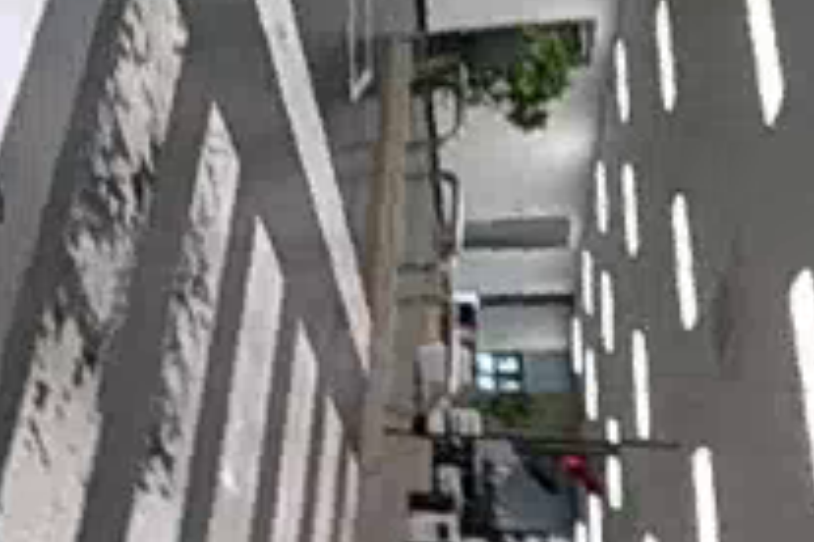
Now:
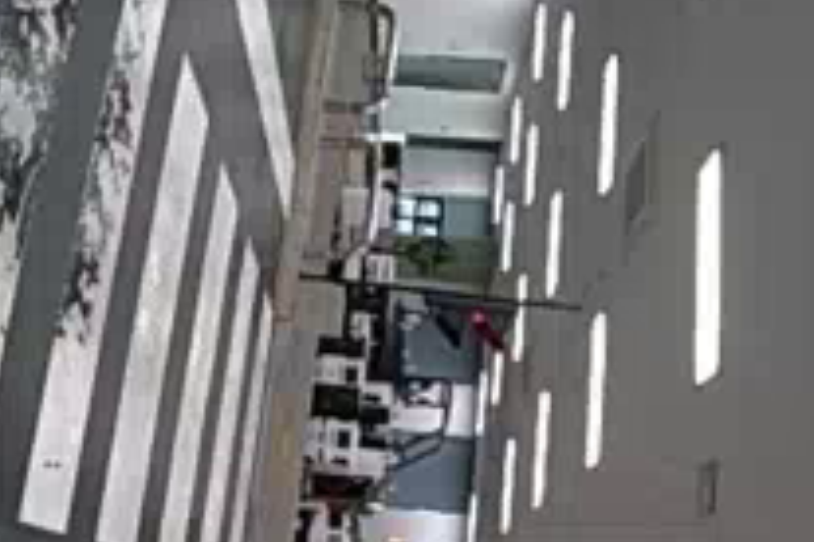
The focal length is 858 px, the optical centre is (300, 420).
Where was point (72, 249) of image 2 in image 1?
[153, 401]
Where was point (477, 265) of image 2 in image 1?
[563, 418]
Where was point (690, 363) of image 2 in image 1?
[812, 489]
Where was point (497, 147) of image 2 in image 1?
[570, 299]
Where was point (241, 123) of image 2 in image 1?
[316, 283]
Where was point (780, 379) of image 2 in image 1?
out of view
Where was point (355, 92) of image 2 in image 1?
[426, 253]
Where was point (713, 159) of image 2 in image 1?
[803, 280]
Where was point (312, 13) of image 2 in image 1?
[378, 185]
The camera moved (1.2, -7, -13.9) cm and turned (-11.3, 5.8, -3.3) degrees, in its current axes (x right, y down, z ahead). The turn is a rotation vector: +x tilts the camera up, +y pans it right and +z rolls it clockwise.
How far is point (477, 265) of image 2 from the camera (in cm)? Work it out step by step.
Match in image 1: (563, 418)
Lens distortion: small
With the camera's turn undone = (563, 418) rotated by (11.3, -5.8, 3.3) degrees = (479, 261)
Shift in y = 261 − 265 = -4 px, too small to triangulate
Estimated depth ≈ 968.4 cm
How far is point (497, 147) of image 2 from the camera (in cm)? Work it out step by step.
Match in image 1: (570, 299)
Lens distortion: small
With the camera's turn undone = (570, 299) rotated by (11.3, -5.8, 3.3) degrees = (499, 139)
Shift in y = 139 − 147 = -8 px, too small to triangulate
Estimated depth ≈ 956.9 cm
